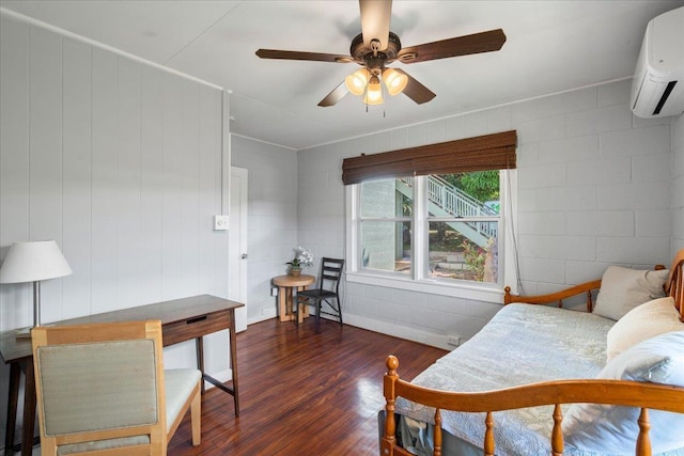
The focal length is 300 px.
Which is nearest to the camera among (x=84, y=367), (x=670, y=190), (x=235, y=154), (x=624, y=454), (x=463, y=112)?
(x=624, y=454)

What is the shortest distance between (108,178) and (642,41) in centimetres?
334

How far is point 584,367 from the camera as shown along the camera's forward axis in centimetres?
149

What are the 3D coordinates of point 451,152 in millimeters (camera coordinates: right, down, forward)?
(1111, -770, 3074)

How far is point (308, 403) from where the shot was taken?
7.38ft

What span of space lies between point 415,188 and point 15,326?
10.9 ft

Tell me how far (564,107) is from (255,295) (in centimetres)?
388

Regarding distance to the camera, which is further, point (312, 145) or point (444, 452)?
point (312, 145)

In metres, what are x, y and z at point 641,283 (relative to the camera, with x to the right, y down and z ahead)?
(2.00, 0.37, 2.02)

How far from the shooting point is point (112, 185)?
2.01 metres

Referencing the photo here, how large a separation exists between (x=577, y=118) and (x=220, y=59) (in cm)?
281

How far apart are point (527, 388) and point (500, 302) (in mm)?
2049

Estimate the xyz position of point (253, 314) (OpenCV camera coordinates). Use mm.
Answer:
(-1167, 1146, 4012)

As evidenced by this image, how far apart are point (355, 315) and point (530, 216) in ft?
7.50

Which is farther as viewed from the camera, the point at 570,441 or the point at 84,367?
the point at 84,367

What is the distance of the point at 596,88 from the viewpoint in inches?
94.4

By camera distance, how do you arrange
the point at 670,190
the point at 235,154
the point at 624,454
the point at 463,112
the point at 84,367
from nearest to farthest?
1. the point at 624,454
2. the point at 84,367
3. the point at 670,190
4. the point at 463,112
5. the point at 235,154

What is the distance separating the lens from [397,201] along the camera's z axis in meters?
3.71

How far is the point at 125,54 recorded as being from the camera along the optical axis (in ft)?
6.64

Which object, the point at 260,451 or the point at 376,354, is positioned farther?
the point at 376,354

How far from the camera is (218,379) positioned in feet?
8.18

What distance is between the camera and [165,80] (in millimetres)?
2217

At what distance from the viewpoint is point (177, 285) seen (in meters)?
2.30
